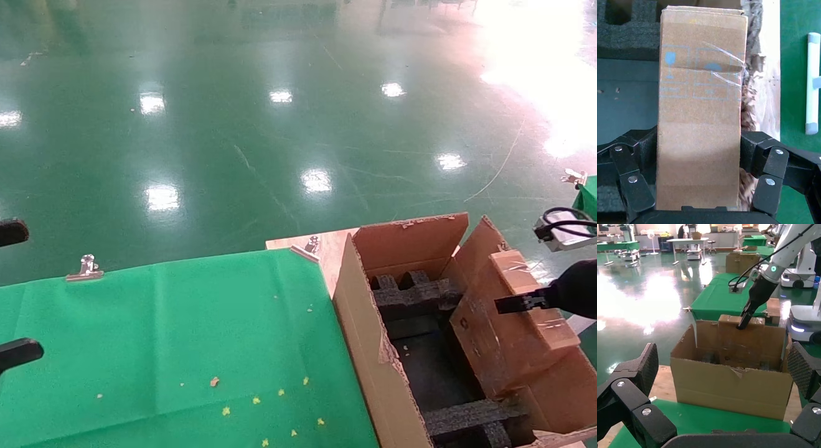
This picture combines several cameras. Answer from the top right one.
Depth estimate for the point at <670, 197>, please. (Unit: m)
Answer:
0.122 meters.
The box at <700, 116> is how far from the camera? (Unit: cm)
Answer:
12.5 centimeters.
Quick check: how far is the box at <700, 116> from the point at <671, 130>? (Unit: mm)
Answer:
20 millimeters.
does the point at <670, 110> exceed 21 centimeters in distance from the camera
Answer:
No.
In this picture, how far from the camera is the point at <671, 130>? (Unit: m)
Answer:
0.122 meters.
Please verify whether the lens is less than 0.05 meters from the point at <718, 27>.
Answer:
No.
